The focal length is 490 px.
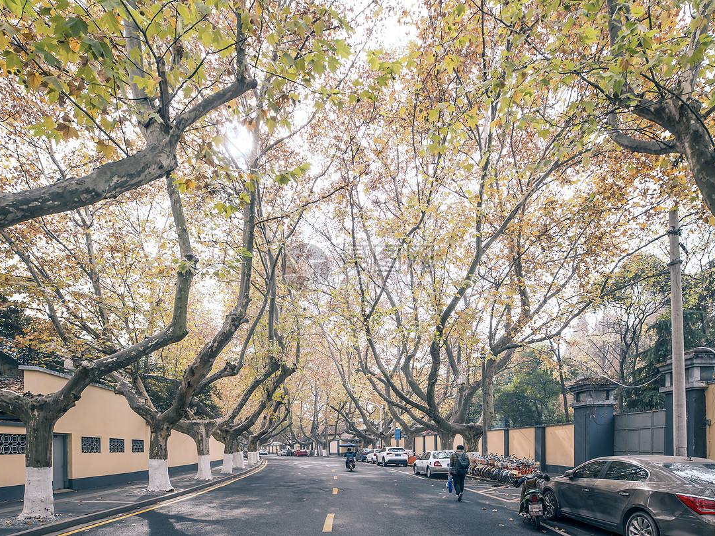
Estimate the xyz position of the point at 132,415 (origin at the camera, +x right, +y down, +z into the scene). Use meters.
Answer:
(-10.11, 6.63, 21.88)

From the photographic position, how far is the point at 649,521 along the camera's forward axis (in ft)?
22.8

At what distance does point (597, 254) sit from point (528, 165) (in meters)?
7.95

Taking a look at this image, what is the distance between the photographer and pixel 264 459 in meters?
55.3

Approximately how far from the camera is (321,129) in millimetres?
16094

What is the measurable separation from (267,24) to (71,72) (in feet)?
9.95

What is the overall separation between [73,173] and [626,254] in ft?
57.4

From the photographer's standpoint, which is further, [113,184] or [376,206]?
[376,206]

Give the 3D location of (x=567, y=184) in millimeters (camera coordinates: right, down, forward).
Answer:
(6334, -2519, 14691)

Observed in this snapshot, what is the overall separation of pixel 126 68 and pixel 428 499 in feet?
41.2

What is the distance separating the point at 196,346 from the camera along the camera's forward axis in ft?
76.7

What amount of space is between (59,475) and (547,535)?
51.1 ft

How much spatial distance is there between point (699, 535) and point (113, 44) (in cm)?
959

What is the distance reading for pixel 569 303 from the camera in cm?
1678

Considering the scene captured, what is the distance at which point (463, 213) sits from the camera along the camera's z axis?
14326 millimetres

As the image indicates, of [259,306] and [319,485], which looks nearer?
[319,485]

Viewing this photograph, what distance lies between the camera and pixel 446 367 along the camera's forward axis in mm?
36403

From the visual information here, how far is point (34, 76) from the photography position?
5.25 metres

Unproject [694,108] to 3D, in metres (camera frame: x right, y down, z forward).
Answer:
(4.50, -2.14, 6.50)

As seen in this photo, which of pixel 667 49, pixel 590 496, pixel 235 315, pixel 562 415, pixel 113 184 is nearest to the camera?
pixel 113 184

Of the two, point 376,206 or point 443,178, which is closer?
point 443,178

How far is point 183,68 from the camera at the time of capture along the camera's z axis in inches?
263

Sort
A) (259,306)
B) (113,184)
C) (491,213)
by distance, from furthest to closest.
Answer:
(259,306)
(491,213)
(113,184)
